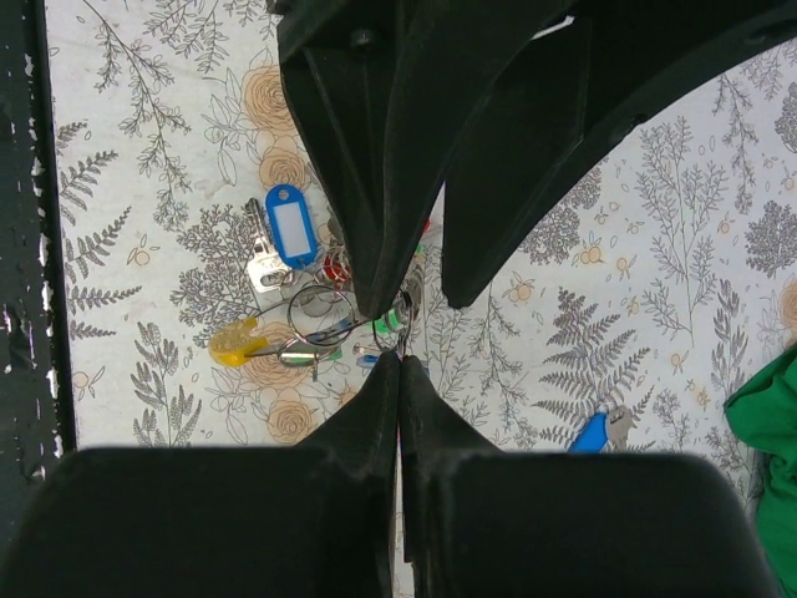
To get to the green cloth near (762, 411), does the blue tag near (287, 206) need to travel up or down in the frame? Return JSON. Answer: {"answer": "down"}
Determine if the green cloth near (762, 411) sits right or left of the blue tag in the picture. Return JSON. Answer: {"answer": "right"}
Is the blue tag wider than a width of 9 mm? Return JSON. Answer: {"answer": true}
